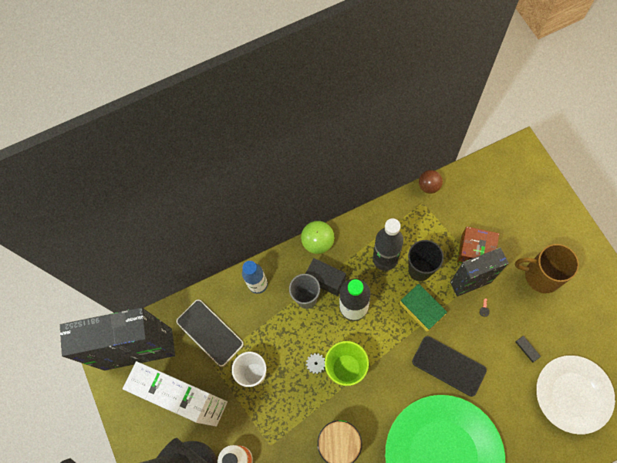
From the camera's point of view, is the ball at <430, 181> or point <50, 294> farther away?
point <50, 294>

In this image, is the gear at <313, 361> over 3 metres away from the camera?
no

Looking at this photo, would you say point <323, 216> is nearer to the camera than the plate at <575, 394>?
no

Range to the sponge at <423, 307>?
roughly 1.42 metres

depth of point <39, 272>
roughly 2.29 metres

